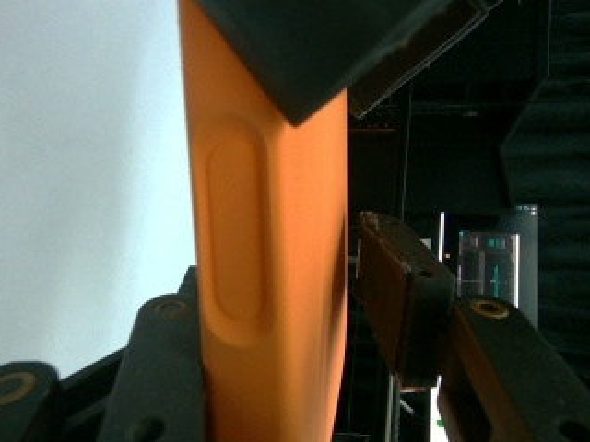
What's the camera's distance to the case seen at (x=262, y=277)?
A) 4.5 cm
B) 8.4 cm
A)

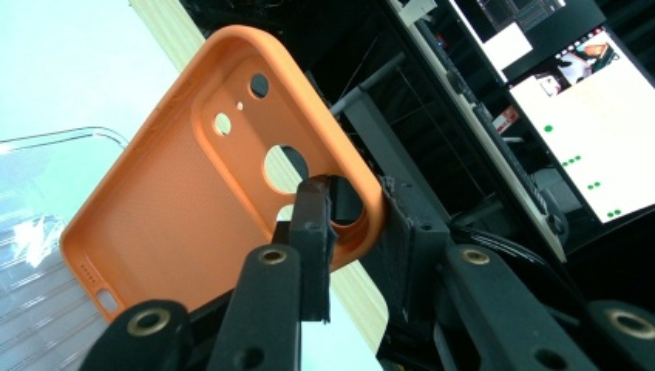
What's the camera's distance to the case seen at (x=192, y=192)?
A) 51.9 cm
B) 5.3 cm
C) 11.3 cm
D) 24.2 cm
C)

